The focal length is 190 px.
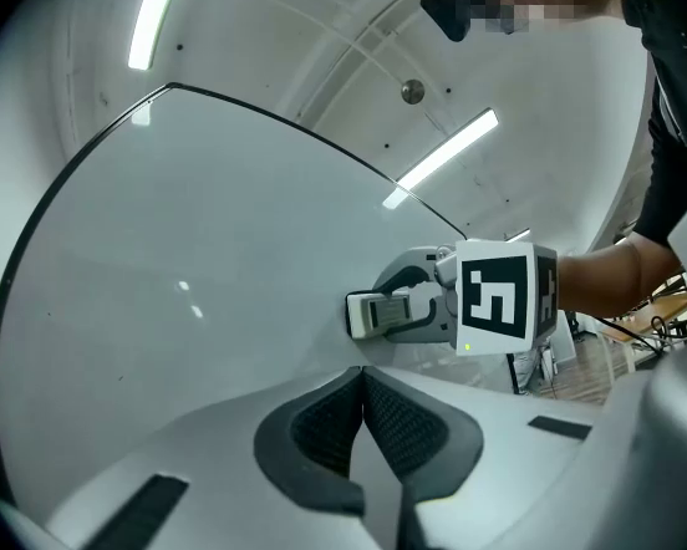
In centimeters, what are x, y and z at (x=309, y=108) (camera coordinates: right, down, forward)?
(-36.3, -165.2, 151.1)

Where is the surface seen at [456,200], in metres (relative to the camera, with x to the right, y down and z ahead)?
(2.190, -1.474, 3.188)

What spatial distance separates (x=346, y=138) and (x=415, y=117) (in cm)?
88.1

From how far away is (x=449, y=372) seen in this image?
0.327 meters

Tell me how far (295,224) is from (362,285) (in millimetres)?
134

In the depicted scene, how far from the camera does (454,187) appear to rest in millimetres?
2874

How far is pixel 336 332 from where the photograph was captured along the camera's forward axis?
226mm

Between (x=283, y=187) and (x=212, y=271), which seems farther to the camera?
(x=283, y=187)

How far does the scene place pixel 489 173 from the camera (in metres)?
2.550

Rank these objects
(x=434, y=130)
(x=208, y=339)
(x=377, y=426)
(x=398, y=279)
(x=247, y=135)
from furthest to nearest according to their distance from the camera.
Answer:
(x=434, y=130) → (x=247, y=135) → (x=398, y=279) → (x=208, y=339) → (x=377, y=426)

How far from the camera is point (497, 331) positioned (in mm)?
100

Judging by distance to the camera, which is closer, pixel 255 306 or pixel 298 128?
pixel 255 306

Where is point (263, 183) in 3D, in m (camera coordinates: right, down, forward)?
(-0.120, -0.135, 0.253)

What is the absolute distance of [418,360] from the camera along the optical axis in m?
0.288

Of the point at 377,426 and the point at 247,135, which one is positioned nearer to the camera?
the point at 377,426

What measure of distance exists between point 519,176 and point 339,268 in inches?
174.15

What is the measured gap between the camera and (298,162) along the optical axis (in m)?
0.318

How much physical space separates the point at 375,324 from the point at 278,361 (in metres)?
0.119

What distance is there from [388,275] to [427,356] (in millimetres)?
187

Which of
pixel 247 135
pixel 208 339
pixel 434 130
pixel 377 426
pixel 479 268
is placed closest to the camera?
pixel 377 426

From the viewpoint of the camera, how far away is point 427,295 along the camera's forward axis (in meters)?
0.385

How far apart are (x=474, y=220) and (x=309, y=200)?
4.783 m

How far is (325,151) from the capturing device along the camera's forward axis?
389mm
